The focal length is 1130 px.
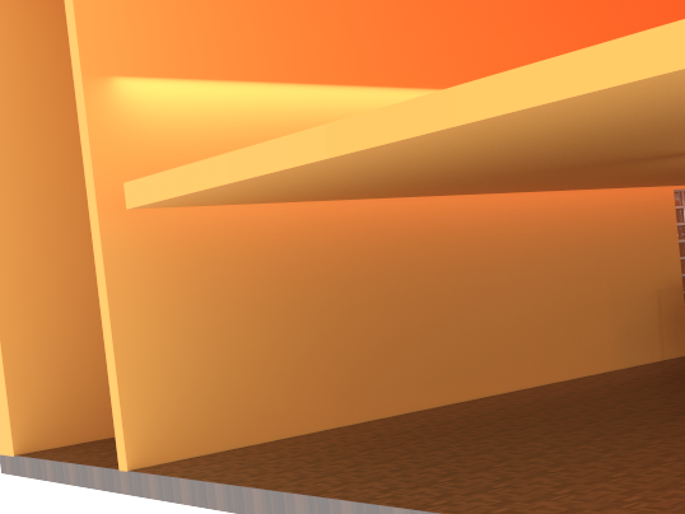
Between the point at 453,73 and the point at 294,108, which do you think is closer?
the point at 294,108

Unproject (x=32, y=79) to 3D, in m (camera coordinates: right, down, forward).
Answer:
(-2.55, -1.46, 9.62)

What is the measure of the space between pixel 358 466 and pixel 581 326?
4.36 meters

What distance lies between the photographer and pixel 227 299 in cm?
820

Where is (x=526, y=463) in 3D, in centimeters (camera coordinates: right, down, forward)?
(102, 114, 614)

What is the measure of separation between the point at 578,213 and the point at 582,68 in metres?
6.43

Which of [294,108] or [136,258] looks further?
[294,108]

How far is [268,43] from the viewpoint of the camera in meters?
8.61

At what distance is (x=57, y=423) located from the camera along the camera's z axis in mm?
9473

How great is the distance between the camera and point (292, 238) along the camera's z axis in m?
8.58

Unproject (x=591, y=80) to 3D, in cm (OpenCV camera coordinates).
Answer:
(94, -66, 425)

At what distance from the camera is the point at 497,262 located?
9.87 metres

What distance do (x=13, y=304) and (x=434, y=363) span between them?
3.46 meters

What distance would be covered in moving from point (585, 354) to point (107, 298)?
4.80 m

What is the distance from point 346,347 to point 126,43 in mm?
2775

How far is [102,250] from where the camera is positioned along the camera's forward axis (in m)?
7.66

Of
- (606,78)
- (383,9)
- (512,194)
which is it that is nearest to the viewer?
(606,78)

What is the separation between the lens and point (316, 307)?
28.4ft

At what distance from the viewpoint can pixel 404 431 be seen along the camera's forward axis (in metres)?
8.02

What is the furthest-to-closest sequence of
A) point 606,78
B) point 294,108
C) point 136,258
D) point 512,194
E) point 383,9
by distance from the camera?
1. point 512,194
2. point 383,9
3. point 294,108
4. point 136,258
5. point 606,78

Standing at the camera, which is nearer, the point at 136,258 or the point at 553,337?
the point at 136,258

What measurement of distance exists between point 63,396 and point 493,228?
12.9 feet

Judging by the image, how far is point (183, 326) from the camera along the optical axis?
7979 mm
